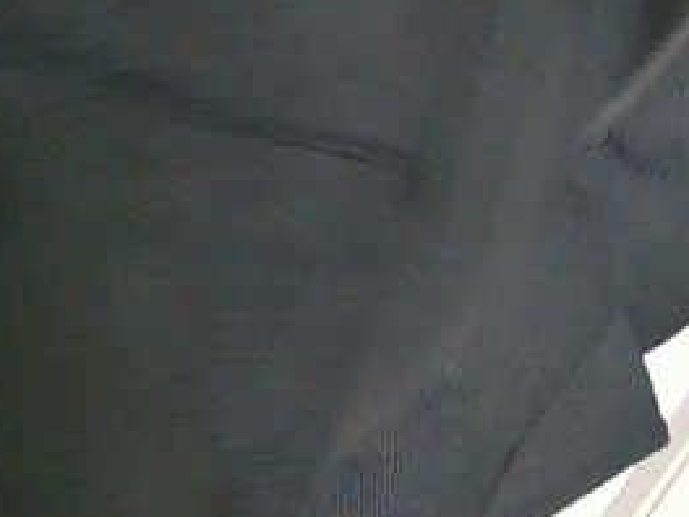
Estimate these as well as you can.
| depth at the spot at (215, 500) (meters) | 0.088 |
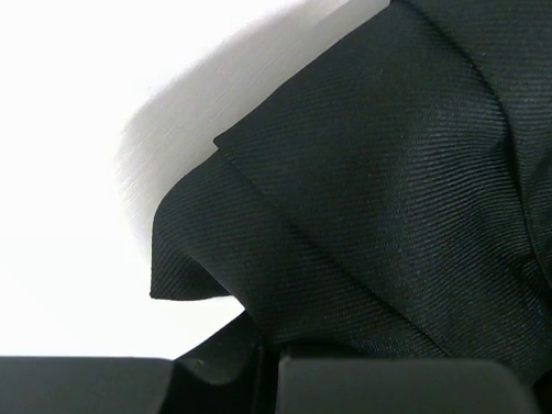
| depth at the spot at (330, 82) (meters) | 0.096 |
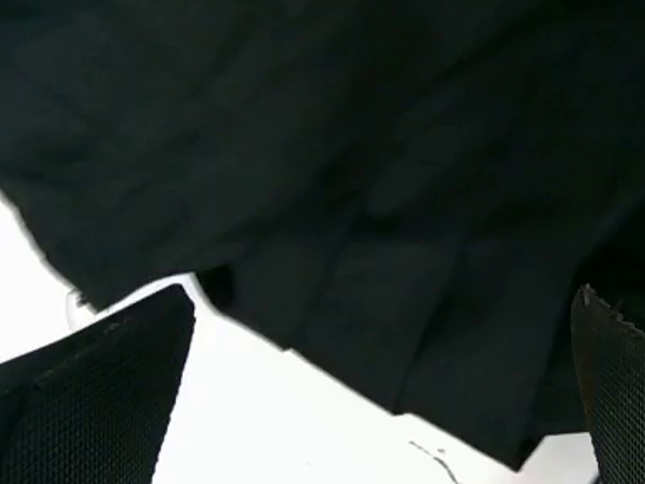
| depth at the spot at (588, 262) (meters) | 0.242 |
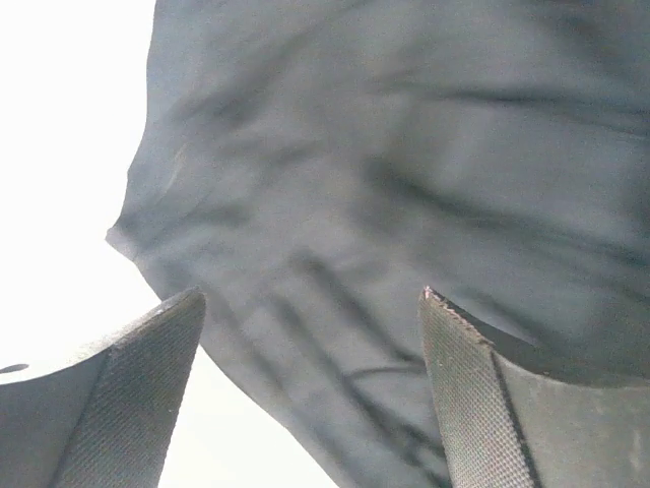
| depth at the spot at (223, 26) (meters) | 0.307 |
